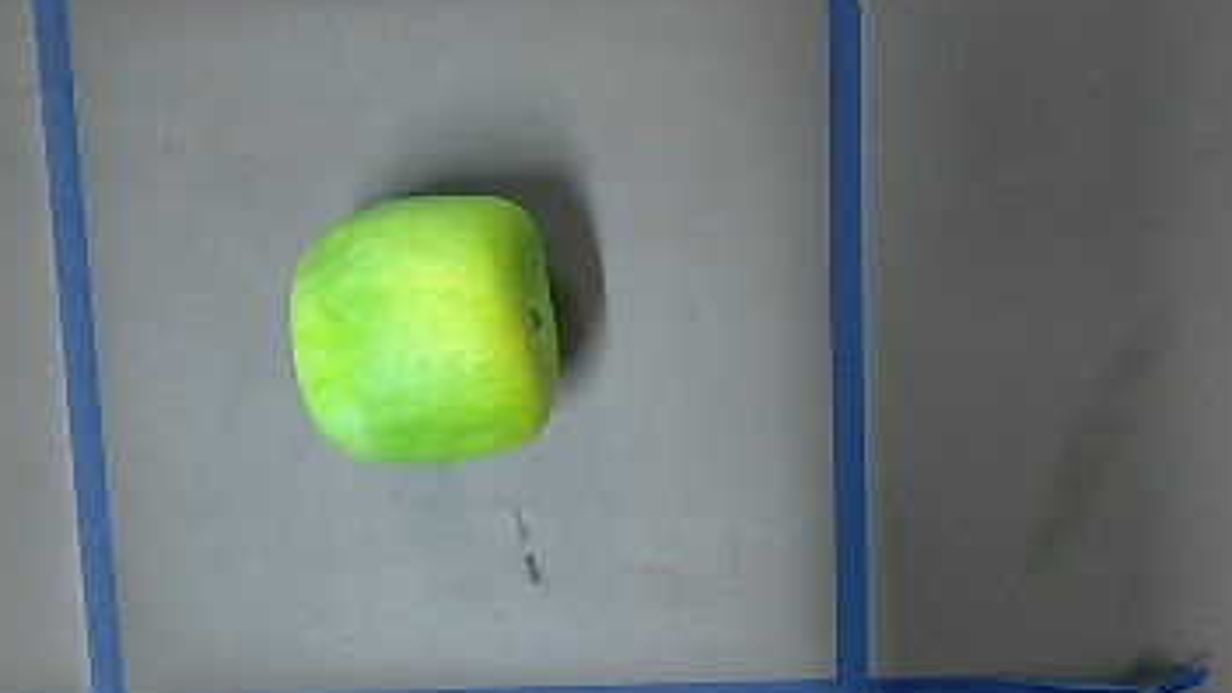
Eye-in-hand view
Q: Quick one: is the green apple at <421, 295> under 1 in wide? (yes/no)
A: no
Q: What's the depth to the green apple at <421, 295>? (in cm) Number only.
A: 44
